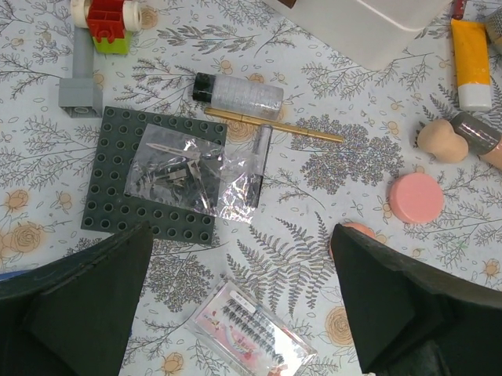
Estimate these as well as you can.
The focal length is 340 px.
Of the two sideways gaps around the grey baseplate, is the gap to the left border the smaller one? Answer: Yes
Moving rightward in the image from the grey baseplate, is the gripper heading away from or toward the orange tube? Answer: Toward
